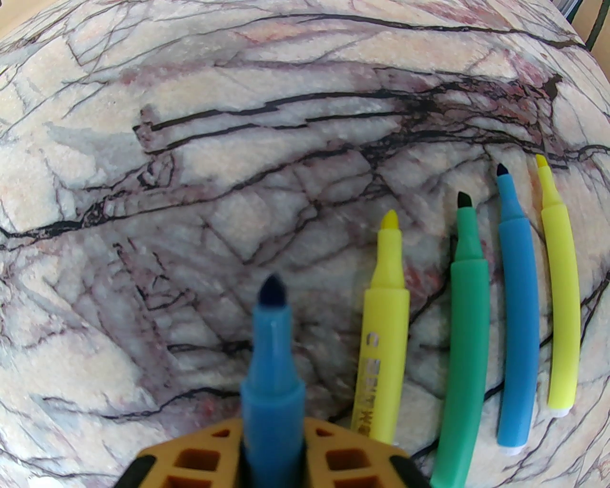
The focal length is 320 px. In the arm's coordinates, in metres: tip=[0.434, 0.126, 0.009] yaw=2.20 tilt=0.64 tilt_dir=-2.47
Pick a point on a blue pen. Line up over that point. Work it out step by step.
Blue pen: at (273, 362)
Spot straight below the gripper: (281, 405)
Offset right in the image ≈ -0.001 m
Offset up in the image ≈ 0.021 m
Image right, in the arm's axes = (cos(yaw), sin(yaw)) = (cos(2.20), sin(2.20)) = (-0.589, 0.808)
Image up, in the arm's axes = (-sin(yaw), cos(yaw)) = (-0.808, -0.589)
Move = offset right × image right + offset up × image up = -0.001 × (-0.589, 0.808) + 0.021 × (-0.808, -0.589) = (-0.016, -0.013) m
Goal = tip + move = (0.434, 0.126) + (-0.016, -0.013) = (0.418, 0.113) m
Distance to move = √((-0.016)² + (-0.013)²) = 0.021 m
Lined up before the move (within 0.02 m)? 0.021 ≥ 0.02, so no
